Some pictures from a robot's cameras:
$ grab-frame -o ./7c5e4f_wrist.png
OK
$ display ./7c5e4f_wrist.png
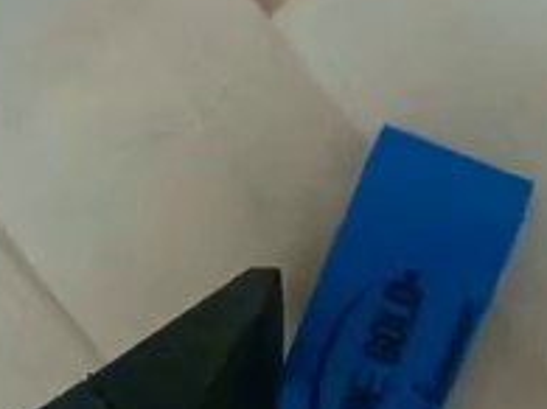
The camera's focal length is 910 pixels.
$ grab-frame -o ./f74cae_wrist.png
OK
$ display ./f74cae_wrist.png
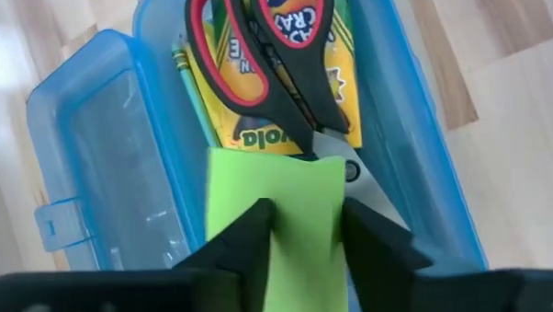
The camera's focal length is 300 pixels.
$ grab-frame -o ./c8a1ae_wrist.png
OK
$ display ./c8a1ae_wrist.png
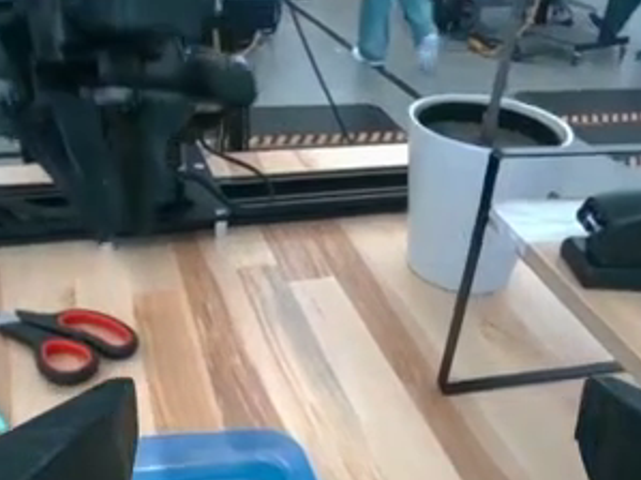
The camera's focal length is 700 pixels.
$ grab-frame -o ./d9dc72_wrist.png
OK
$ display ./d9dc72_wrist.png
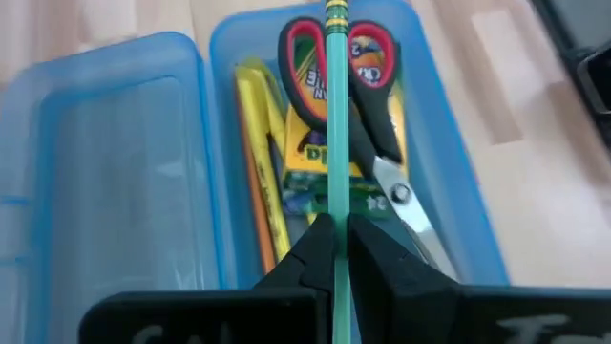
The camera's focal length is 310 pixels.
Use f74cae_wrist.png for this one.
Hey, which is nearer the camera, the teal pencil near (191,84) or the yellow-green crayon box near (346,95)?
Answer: That's the yellow-green crayon box.
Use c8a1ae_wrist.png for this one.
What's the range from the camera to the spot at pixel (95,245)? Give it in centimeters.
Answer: Close to 63.8 cm.
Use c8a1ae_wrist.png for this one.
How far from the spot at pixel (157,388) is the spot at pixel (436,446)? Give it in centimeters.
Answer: Best guess: 19.4 cm.
